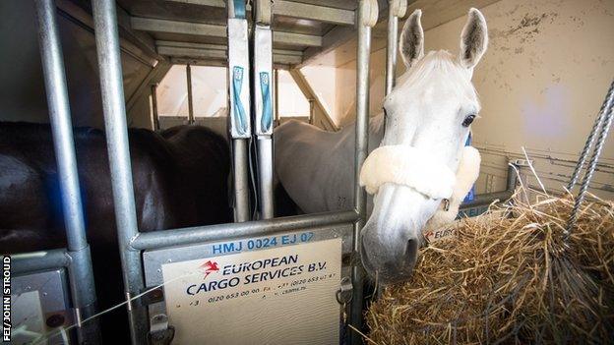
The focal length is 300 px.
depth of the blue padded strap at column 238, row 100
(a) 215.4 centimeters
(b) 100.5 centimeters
b
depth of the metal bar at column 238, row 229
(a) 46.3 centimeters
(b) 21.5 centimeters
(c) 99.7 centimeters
c
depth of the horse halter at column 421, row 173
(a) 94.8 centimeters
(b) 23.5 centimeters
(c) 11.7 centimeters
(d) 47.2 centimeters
a
